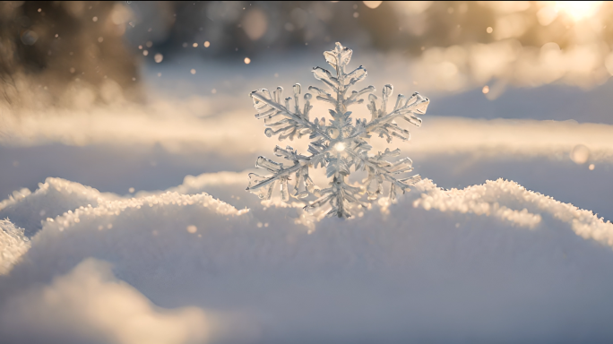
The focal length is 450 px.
**Give your best guess for how wide the ice crystal snowflake at [335, 140] is.**
48 mm.

**How far is the ice crystal snowflake at [335, 140] from me, looking through this camera?**
116 mm.

